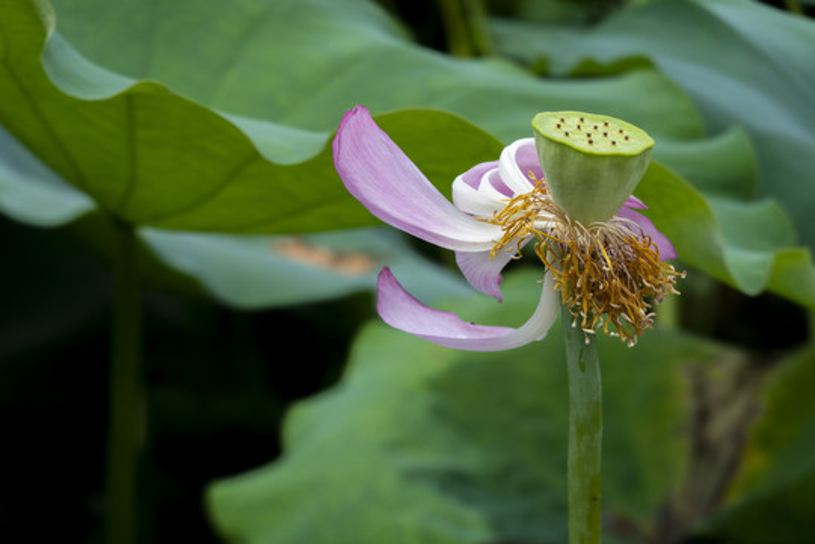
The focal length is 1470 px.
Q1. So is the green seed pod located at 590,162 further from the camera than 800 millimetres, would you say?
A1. Nope.

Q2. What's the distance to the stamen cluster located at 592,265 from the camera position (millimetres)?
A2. 614 millimetres.

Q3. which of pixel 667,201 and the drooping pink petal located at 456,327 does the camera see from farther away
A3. Pixel 667,201.

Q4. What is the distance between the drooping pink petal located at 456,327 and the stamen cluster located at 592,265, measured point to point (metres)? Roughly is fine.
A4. 0.07 metres.

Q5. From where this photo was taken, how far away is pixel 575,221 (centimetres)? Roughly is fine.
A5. 62 centimetres.

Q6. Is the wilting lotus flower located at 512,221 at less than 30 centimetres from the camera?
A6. Nope.

